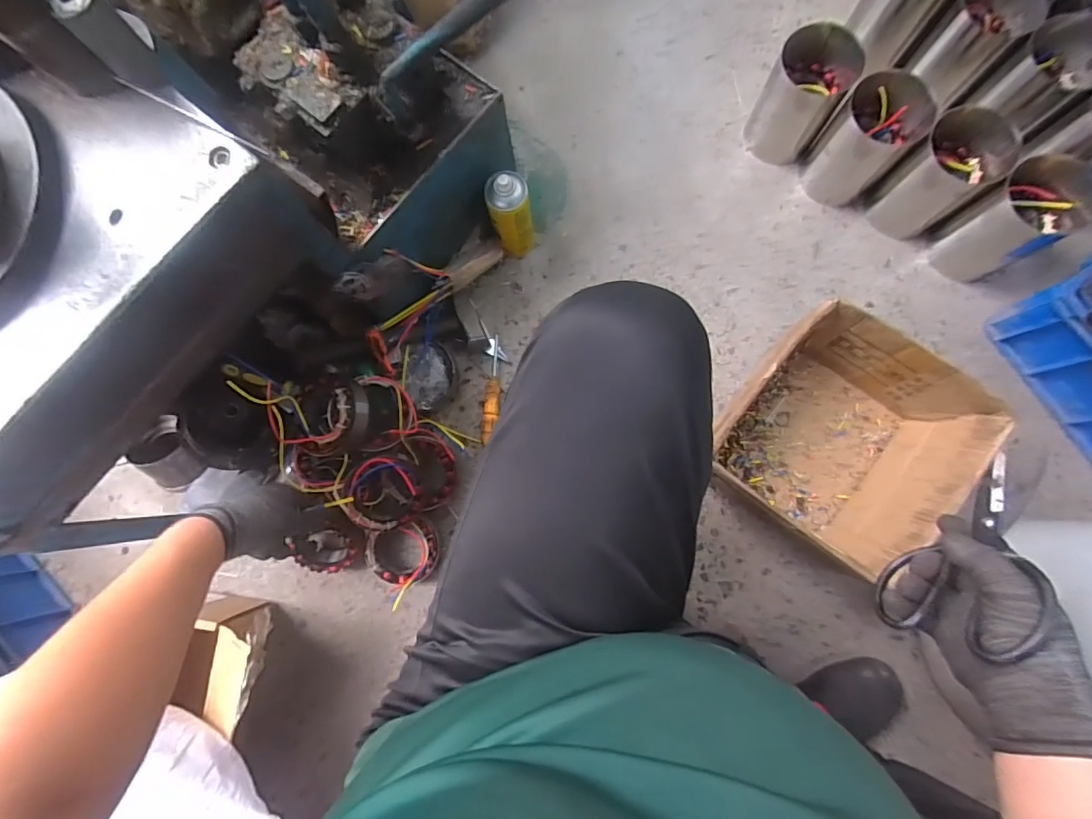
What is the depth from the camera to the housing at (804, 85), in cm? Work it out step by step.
Edges: (846, 28), (750, 152)
True size across the view ≈ 25.4 cm
Apparent size = √((846 − 750)² + (152 − 28)²) = 157 px
Focal length ≈ 490 px
Depth = focal length × true size / apparent size = 490 × 25.4 / 157 = 79.3 cm
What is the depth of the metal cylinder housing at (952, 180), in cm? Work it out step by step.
Edges: (997, 112), (897, 240)
True size across the view ≈ 25.5 cm
Apparent size = √((997 − 897)² + (240 − 112)²) = 162 px
Depth = focal length × true size / apparent size = 490 × 25.5 / 162 = 77.1 cm
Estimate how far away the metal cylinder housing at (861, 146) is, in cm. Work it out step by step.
Edges: (804, 190), (923, 82)
True size across the view ≈ 26.0 cm
Apparent size = √((923 − 804)² + (190 − 82)²) = 161 px
Depth = focal length × true size / apparent size = 490 × 26.0 / 161 = 79.1 cm
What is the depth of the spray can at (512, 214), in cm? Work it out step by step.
Edges: (503, 171), (515, 258)
True size across the view ≈ 14.1 cm
Apparent size = √((515 − 503)² + (258 − 171)²) = 88 px
Depth = focal length × true size / apparent size = 490 × 14.1 / 88 = 78.5 cm
